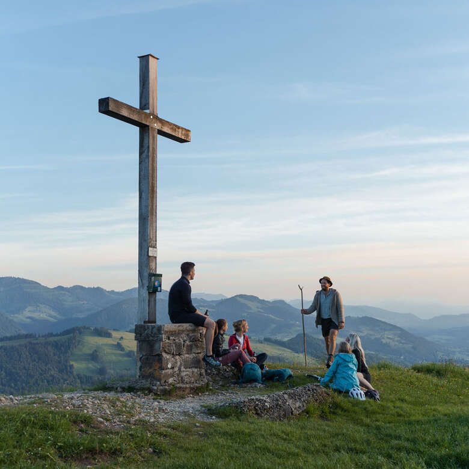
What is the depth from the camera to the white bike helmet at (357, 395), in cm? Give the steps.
Opposite edges: (348, 393), (365, 397)
Real size parallel to the image plane ≈ 34.4 cm
Size in pixels = √((365 - 348)² + (397 - 393)²) = 17 px
Focal length ≈ 490 px
Depth = focal length × real size / size in pixels = 490 × 34.4 / 17 = 991.5 cm
